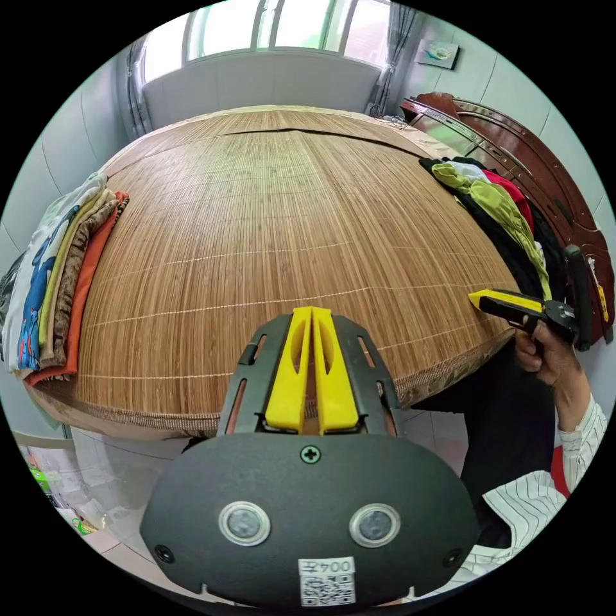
From the camera, how far is pixel (178, 350)? Report lengths in centimeters.
15.9 cm

Work out whether pixel (426, 280) or pixel (149, 311) is the more distant one.
pixel (426, 280)

How much distance separates the camera from pixel (393, 224)? Report lengths in centimeters.
27.4 cm

How far back from the lens is pixel (248, 465)? Report lengths in centimeters.
4.1 cm

How far would I have to move to get from pixel (393, 224) to pixel (248, 465) in a straight line? Report lengths in centimeters.
34.8 cm

Who's farther from the camera here, pixel (206, 329) or pixel (177, 204)?
pixel (177, 204)

Pixel (206, 329) and pixel (149, 311): distance? Report lengths in centimeters.
8.9 cm

